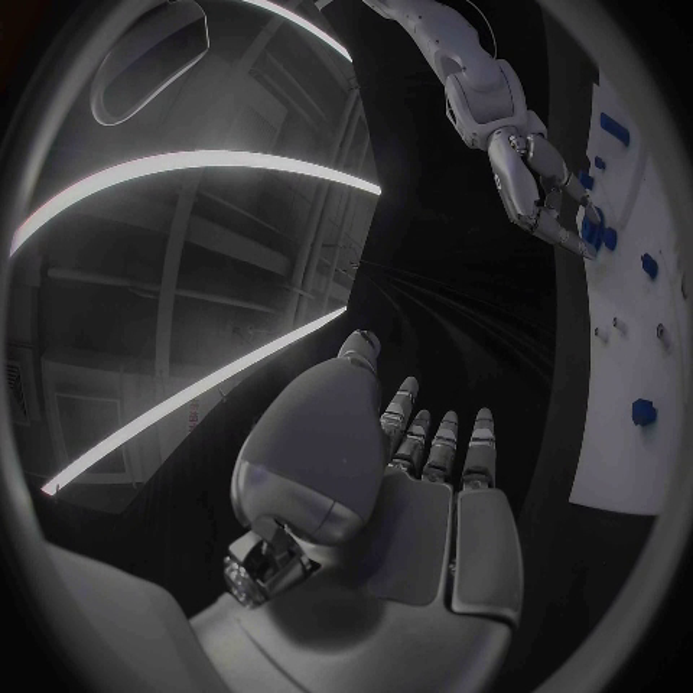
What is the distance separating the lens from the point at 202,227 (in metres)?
1.534

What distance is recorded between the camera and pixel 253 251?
213.5 cm

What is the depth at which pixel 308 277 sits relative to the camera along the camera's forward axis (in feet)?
9.138

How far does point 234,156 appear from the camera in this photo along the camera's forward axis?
39.10 inches
